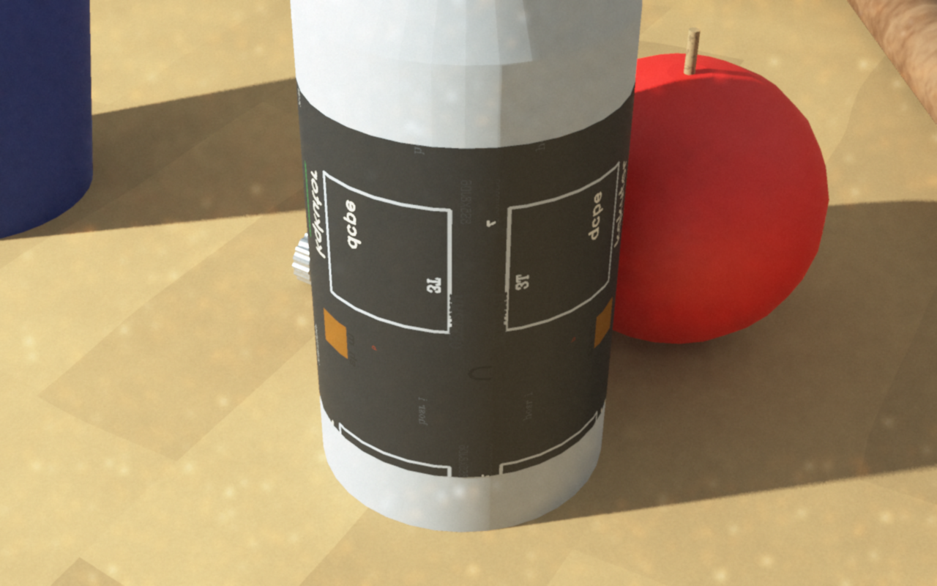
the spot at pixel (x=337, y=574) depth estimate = 246 millimeters.
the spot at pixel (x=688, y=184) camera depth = 266 millimeters.
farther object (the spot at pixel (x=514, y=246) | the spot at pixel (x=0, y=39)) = The spot at pixel (x=0, y=39).
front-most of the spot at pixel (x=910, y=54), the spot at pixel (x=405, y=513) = The spot at pixel (x=405, y=513).
